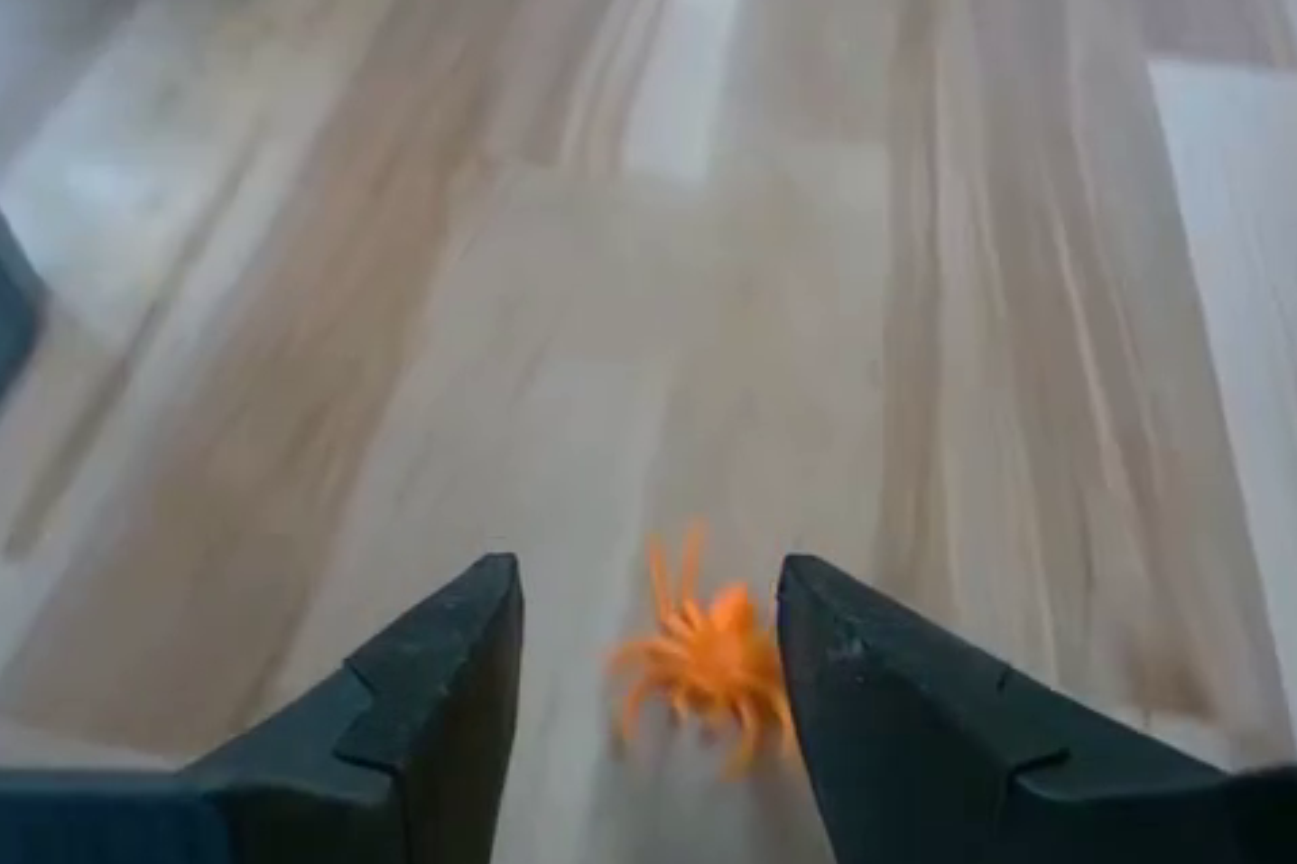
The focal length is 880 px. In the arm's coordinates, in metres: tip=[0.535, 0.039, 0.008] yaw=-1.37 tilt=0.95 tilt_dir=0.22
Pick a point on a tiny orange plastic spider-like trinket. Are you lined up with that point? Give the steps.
Tiny orange plastic spider-like trinket: pixel (702, 662)
Going straight down, the gripper lands at: (657, 644)
Gap right in the image: about 0.005 m
Gap up in the image: about -0.003 m
Image right, in the arm's axes = (cos(yaw), sin(yaw)) = (cos(-1.37), sin(-1.37)) = (0.199, -0.980)
Image up, in the arm's axes = (-sin(yaw), cos(yaw)) = (0.980, 0.199)
Move = gap right * image right + gap up * image up = 0.005 * (0.199, -0.980) + (-0.003) * (0.980, 0.199) = (-0.002, -0.005) m
Target = tip + move = (0.535, 0.039) + (-0.002, -0.005) = (0.533, 0.034) m
Length of the move = sqrt((-0.002)^2 + (-0.005)^2) = 0.005 m
Lined up (within 0.02 m)? 0.005 < 0.02, so yes
